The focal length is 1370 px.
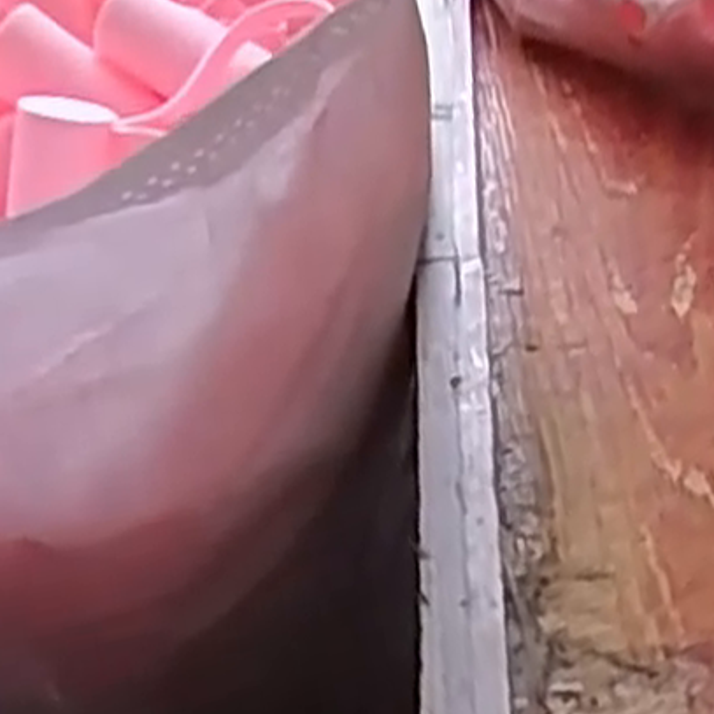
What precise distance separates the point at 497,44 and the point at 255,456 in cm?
32.6

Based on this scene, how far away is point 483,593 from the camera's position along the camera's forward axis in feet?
1.56

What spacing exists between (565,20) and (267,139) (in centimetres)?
32.9

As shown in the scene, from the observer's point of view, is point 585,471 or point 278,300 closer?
point 278,300

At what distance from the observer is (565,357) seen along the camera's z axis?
57.5 cm

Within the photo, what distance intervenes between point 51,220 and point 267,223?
3.01 inches

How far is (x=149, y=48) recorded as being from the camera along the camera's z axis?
48.1cm

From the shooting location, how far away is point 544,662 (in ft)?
1.58

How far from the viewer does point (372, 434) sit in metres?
0.60

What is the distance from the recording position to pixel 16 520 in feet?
1.53

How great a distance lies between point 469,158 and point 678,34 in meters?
0.12

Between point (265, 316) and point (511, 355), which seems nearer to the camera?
point (265, 316)

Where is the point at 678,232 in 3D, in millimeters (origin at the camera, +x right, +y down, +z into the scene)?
(147, -57, 616)

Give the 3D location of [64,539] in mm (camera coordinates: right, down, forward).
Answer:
(-99, 62, 478)

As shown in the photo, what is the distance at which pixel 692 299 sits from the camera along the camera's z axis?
0.59 m

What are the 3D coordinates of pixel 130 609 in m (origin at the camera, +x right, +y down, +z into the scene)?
(-0.085, 0.095, 0.527)

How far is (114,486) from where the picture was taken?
0.47 metres

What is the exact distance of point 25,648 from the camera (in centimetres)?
53.5

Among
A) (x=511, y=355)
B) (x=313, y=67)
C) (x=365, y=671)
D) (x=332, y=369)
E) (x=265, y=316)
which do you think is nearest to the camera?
(x=313, y=67)

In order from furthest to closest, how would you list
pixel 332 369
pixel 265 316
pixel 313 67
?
pixel 332 369 > pixel 265 316 > pixel 313 67

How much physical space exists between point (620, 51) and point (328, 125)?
29.3 cm

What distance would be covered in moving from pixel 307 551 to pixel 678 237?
22.3cm

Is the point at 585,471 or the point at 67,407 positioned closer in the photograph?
the point at 67,407
